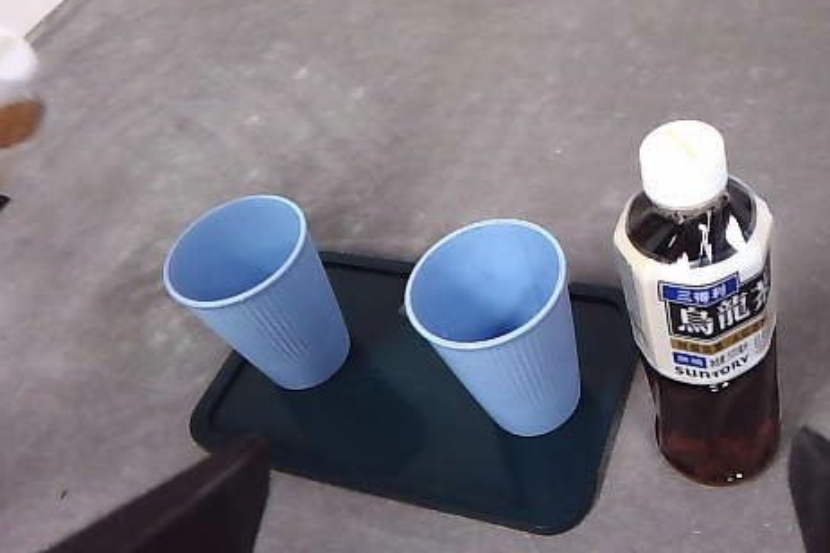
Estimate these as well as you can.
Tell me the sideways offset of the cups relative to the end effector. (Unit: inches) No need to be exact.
Left by 6 in.
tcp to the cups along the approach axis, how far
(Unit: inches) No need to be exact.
12 in.
